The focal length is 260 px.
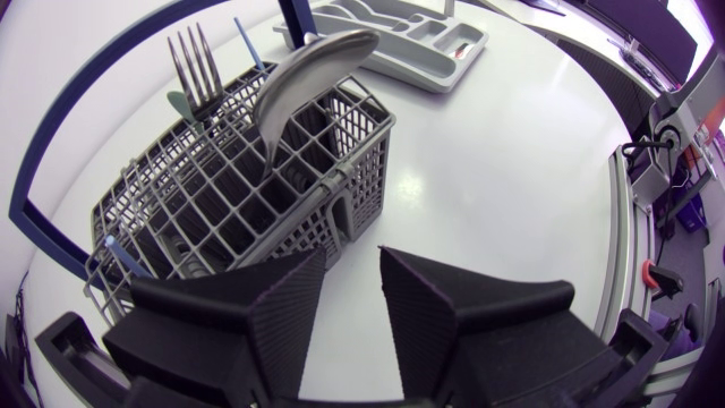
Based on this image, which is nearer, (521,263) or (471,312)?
(471,312)

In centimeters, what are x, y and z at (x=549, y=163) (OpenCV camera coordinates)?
(26.8, -2.8, 27.2)

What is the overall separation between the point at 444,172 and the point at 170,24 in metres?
0.277

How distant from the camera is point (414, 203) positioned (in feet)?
0.839

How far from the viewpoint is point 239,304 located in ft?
0.133

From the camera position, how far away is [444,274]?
0.204ft

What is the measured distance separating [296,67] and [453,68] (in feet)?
1.176

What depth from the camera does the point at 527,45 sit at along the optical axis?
0.472 meters

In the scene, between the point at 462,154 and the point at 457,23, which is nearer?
the point at 462,154

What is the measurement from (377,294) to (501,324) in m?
0.186

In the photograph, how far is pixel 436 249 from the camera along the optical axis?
0.227 metres

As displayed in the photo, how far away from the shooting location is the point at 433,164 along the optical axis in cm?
28.1

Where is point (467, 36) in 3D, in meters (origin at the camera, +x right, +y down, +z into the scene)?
(0.252, -0.323, 0.452)

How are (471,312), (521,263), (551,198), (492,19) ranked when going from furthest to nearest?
(492,19), (551,198), (521,263), (471,312)

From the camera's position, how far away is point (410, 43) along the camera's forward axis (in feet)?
1.225

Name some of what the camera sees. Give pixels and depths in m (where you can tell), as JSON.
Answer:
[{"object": "large spoon", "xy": [306, 74], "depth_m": 0.081}, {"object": "fork", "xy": [194, 57]}]

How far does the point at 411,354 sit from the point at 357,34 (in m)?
0.102

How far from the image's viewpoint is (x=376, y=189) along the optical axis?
0.671ft
